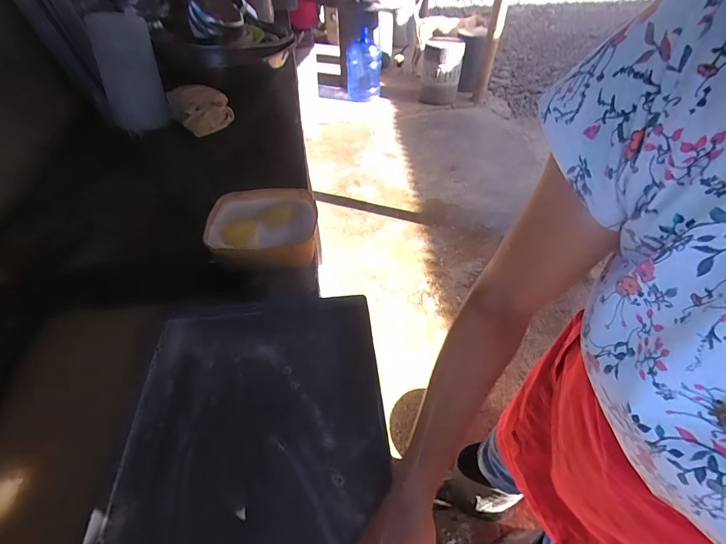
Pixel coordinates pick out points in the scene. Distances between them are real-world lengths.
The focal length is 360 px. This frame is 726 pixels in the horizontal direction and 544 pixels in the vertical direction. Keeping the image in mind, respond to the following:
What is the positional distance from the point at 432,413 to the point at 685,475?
206 mm

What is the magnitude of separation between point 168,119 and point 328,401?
39.90 inches

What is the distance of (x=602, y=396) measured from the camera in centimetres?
25.8

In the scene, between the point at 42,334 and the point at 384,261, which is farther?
the point at 384,261

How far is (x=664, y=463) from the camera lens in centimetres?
20.2

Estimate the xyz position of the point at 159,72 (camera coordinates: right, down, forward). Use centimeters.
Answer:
(-56.3, -55.2, 100.4)

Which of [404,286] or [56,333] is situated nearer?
[56,333]

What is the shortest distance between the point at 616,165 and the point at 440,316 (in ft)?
4.532

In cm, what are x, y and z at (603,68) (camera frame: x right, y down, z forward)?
(13.0, -11.0, 19.7)

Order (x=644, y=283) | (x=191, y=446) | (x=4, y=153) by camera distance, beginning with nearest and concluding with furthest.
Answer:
(x=644, y=283)
(x=191, y=446)
(x=4, y=153)

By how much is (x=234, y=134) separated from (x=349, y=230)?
0.914 metres

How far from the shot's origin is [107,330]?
2.405 ft

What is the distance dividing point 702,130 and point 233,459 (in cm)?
53.2

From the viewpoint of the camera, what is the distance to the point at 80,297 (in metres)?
0.714

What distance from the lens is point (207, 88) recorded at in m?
1.043

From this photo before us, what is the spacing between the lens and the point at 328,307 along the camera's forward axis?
617mm

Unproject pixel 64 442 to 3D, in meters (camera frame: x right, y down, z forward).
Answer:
(-0.462, 0.263, 0.563)

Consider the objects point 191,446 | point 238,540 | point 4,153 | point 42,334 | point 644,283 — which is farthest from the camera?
point 4,153

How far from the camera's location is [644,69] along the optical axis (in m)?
0.173

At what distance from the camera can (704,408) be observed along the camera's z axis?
7.43 inches

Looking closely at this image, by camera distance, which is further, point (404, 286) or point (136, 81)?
point (404, 286)

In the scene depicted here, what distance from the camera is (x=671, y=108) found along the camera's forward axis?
16.5 centimetres

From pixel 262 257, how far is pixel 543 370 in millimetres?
494
